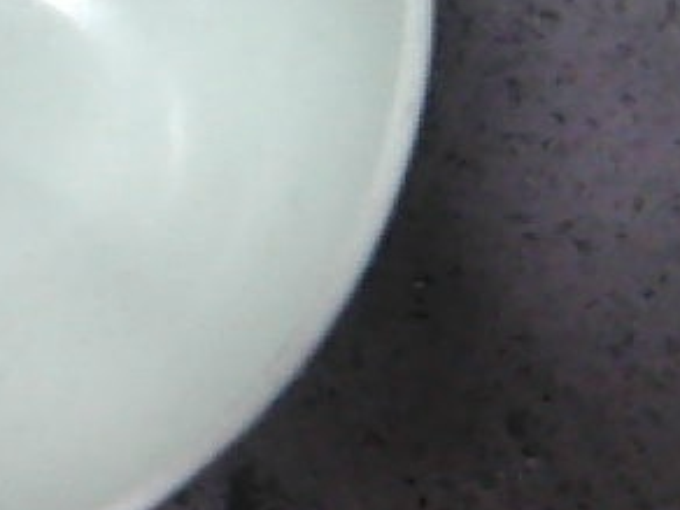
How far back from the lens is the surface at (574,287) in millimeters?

167 mm

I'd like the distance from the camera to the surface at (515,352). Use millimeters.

164 mm

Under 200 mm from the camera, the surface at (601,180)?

Yep

